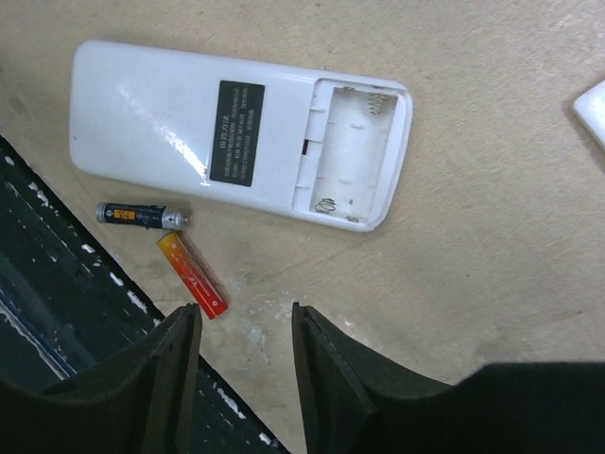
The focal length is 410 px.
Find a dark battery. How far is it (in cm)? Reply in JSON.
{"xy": [153, 217], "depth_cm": 17.8}
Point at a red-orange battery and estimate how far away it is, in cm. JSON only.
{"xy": [172, 248], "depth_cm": 18.0}
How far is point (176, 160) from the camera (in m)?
0.16
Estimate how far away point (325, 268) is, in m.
0.17
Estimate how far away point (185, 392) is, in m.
0.11
